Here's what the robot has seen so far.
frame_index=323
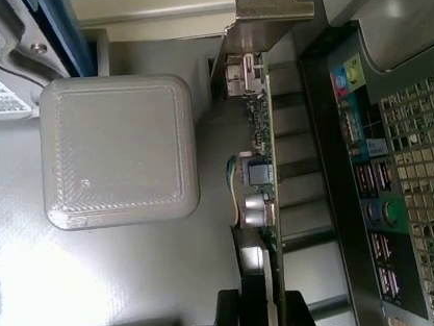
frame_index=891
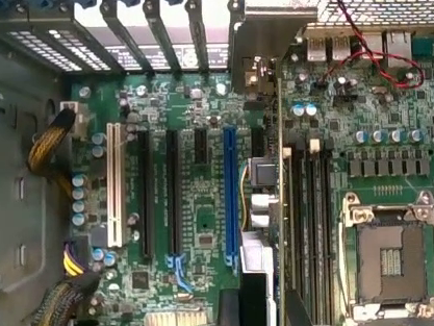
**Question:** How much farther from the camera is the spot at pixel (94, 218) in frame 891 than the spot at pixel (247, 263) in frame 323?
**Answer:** 16.0 cm

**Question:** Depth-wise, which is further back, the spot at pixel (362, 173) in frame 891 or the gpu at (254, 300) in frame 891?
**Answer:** the spot at pixel (362, 173) in frame 891

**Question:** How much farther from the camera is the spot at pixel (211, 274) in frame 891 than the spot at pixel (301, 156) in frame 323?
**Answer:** 7.0 cm

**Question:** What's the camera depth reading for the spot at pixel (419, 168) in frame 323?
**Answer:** ~16.3 cm

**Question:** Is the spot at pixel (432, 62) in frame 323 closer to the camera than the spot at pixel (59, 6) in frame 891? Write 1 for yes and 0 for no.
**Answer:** 1

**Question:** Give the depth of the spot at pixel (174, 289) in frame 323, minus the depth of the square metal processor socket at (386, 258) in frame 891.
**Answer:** -8.6 cm

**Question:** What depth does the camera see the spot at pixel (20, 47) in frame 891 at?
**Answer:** ~23.0 cm

